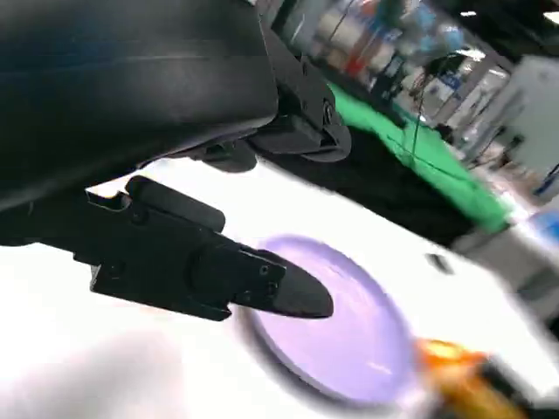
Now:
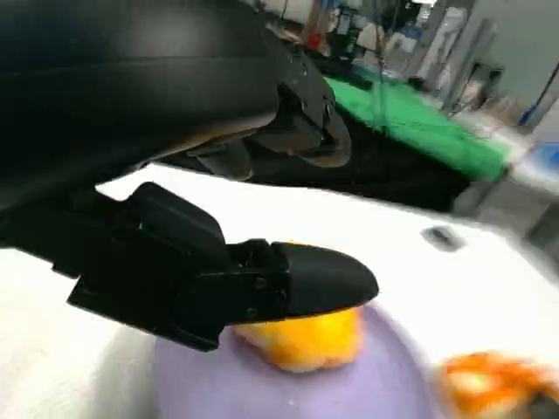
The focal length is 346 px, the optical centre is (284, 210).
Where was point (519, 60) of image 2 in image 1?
[540, 134]
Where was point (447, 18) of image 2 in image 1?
[488, 77]
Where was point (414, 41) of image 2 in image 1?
[451, 90]
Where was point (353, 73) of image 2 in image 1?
[392, 111]
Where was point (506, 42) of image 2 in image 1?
[532, 115]
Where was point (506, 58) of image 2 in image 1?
[531, 130]
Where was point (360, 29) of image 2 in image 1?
[407, 74]
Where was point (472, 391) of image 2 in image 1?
[440, 355]
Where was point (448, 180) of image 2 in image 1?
[454, 220]
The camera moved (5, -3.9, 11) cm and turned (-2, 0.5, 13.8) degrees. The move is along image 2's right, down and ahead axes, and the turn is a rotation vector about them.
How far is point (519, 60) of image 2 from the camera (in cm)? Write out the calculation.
Match in image 1: (540, 134)
Lens distortion: small
Corrected for the turn = (540, 134) rotated by (2, -0.5, -13.8) degrees = (511, 63)
Disparity in x = 511 − 519 = -8 px, too small to triangulate
Depth ≈ 102.9 cm
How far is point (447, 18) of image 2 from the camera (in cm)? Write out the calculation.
Match in image 1: (488, 77)
Lens distortion: small
Corrected for the turn = (488, 77) rotated by (2, -0.5, -13.8) degrees = (448, 18)
Disparity in x = 448 − 447 = 1 px, too small to triangulate
Depth ≈ 477.3 cm
